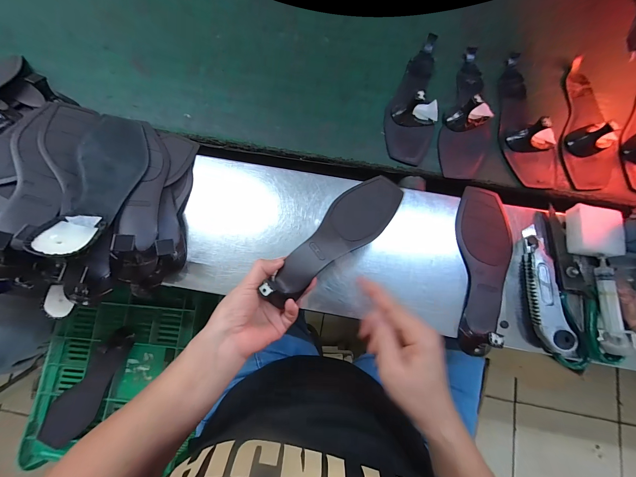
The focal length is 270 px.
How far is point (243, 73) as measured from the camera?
1.540 feet

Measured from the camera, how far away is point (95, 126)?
378 millimetres

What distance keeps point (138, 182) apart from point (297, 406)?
1.124ft

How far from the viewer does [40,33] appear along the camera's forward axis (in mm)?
484

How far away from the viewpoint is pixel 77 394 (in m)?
0.551

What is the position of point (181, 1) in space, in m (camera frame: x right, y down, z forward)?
(-0.256, -0.442, 0.504)

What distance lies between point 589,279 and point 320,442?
0.409 m

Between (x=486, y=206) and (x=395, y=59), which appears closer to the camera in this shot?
(x=486, y=206)

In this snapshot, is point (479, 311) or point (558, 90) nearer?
point (479, 311)

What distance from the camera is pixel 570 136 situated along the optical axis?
434 mm

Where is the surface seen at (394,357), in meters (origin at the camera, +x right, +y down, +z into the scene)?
(0.074, 0.115, 0.260)

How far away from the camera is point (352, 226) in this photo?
323 mm

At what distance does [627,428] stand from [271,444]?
5.499 feet

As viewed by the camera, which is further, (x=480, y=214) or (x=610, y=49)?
(x=610, y=49)

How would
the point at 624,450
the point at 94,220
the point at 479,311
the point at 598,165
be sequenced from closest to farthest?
the point at 94,220, the point at 479,311, the point at 598,165, the point at 624,450

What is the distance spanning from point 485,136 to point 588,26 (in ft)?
0.920

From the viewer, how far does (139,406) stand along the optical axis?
266 mm

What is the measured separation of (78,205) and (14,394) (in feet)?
4.766

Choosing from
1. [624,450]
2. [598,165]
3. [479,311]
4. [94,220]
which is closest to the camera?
[94,220]

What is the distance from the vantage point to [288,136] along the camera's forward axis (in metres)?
0.442

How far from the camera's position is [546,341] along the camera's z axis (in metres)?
0.339

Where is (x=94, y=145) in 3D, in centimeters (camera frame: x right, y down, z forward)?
(-30.0, -12.4, 36.3)

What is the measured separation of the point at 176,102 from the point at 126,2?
244 mm
